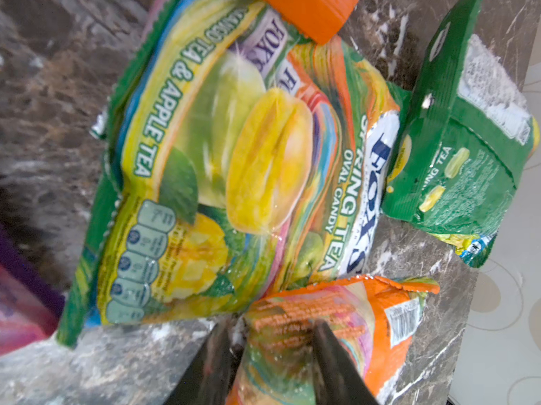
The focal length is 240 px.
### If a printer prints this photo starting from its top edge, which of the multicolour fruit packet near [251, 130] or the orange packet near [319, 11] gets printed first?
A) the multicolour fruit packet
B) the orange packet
B

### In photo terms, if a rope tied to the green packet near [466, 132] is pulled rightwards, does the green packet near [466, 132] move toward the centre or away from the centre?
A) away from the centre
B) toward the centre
A

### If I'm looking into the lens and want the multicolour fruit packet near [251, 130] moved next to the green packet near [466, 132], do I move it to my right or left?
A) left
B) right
A

